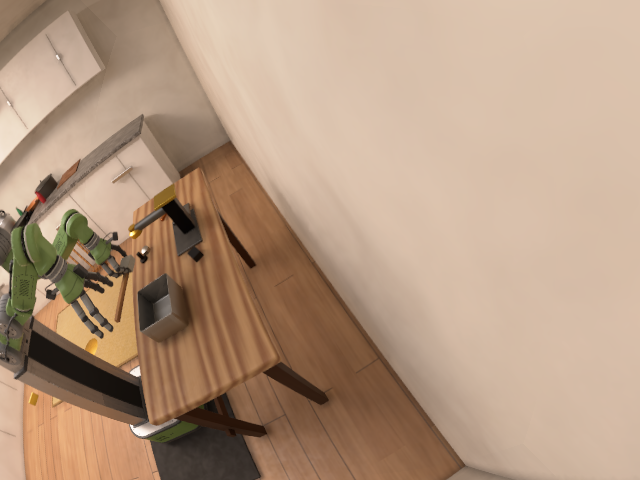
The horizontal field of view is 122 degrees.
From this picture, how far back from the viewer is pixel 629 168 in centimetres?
8.2

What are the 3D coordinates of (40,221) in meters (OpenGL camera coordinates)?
(-2.846, 0.188, -2.128)

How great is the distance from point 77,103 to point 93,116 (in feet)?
0.836

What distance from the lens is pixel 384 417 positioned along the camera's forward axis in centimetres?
121.7

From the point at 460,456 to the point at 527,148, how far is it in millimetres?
1360

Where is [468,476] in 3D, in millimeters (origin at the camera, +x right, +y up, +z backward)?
(532, -848, -751)

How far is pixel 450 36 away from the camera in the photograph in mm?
139

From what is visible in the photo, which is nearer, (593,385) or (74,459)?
(593,385)

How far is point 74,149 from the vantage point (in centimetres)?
251.2

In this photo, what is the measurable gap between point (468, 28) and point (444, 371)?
606 mm

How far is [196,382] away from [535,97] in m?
0.902

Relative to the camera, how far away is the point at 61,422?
60.49 inches

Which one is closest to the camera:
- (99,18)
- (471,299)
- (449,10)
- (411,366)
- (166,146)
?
(449,10)

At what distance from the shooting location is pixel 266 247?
2126mm

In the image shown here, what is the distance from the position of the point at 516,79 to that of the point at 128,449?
7.625 ft

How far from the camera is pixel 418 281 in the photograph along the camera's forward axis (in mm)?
430

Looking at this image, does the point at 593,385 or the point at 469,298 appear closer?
the point at 593,385

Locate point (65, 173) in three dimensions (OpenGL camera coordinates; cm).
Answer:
(-286.7, 74.9, -248.4)

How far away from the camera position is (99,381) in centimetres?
106.4

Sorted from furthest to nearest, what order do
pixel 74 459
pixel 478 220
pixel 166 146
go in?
pixel 166 146 > pixel 74 459 > pixel 478 220

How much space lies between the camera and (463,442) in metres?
0.749

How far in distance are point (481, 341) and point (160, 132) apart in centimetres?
361.6

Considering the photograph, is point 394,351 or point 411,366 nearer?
point 411,366
